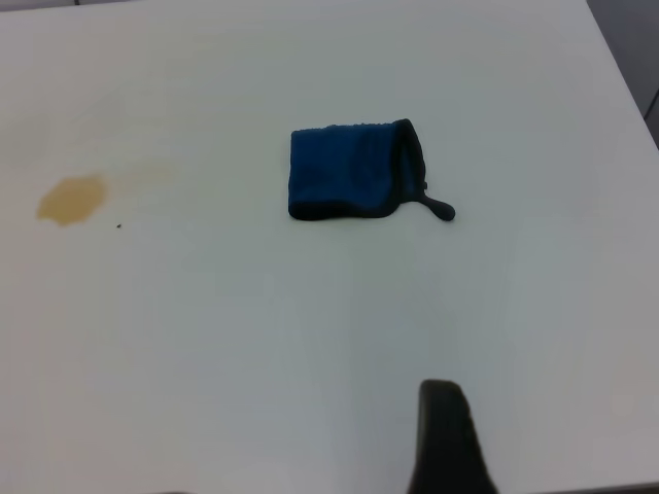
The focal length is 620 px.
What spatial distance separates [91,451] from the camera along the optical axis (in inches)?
18.40

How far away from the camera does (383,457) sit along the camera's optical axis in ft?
1.47

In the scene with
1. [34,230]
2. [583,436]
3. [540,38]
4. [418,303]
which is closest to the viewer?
[583,436]

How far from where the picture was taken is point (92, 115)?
2.163 feet

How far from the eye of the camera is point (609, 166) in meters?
0.58

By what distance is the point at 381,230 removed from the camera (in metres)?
0.56

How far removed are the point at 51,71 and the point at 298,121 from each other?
291 millimetres

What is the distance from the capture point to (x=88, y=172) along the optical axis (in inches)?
24.26

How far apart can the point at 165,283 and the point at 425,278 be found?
0.730 ft

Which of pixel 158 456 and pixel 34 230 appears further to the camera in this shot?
pixel 34 230

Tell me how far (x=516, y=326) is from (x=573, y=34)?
0.37 m

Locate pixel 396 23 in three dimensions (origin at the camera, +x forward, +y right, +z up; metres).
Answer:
(0.715, 0.082, 0.260)

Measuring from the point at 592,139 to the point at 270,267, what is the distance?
1.080ft

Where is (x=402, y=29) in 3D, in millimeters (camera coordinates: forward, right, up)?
(708, 87, 251)

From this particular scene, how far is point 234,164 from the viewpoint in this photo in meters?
0.61

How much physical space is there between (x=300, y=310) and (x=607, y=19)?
27.11 inches

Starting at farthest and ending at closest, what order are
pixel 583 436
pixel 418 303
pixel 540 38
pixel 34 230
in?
pixel 540 38 > pixel 34 230 > pixel 418 303 > pixel 583 436

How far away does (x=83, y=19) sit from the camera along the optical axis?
2.470 ft

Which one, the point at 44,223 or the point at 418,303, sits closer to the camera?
the point at 418,303

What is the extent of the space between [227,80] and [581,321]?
1.409 feet

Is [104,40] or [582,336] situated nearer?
[582,336]

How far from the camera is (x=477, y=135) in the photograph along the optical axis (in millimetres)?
611

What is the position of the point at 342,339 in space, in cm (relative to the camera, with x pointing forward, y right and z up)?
(50.1, 1.5, -7.0)
